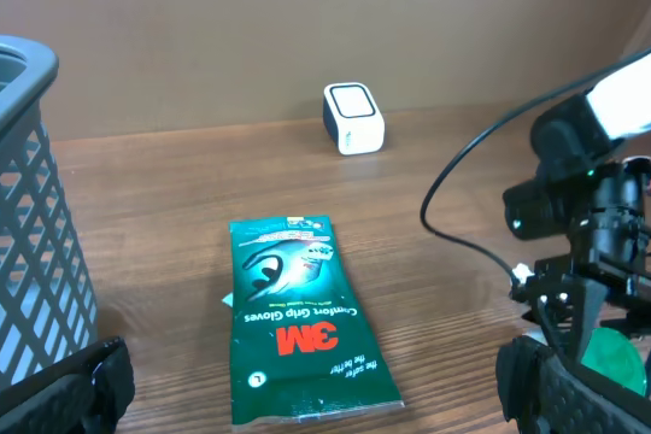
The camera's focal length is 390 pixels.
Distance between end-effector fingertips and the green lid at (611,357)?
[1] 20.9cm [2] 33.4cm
[2]
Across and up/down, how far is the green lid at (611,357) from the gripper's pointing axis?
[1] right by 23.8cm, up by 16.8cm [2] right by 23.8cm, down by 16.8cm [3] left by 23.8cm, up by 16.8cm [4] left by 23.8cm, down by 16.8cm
[2]
